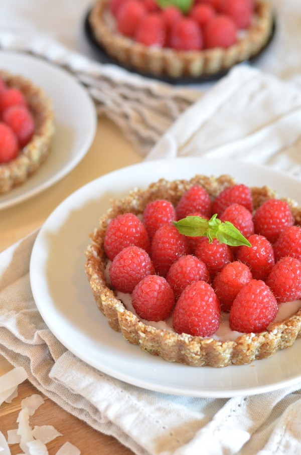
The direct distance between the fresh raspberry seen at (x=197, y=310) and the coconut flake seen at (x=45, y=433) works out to 3 inches.
